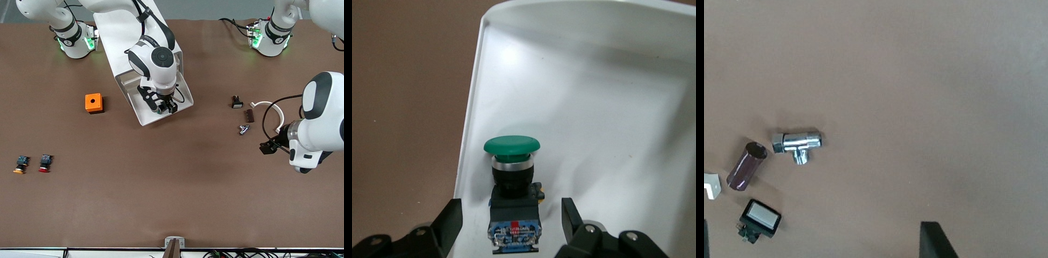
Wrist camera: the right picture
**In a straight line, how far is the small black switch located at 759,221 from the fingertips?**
About 338 mm

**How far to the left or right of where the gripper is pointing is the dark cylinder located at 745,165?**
Left by 103 mm

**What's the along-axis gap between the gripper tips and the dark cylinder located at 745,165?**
About 281 mm

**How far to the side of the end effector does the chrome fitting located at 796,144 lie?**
Left by 38 mm

